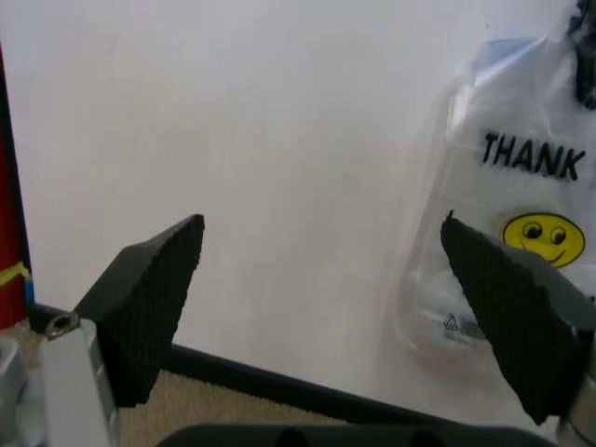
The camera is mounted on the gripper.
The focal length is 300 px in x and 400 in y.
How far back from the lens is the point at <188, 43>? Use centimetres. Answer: 41.1
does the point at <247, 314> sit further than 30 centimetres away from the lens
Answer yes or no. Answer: Yes.
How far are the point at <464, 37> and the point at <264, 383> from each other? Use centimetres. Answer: 52.3
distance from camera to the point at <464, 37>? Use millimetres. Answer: 390
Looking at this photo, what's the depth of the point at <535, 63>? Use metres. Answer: 0.373
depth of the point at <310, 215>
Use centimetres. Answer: 47.1
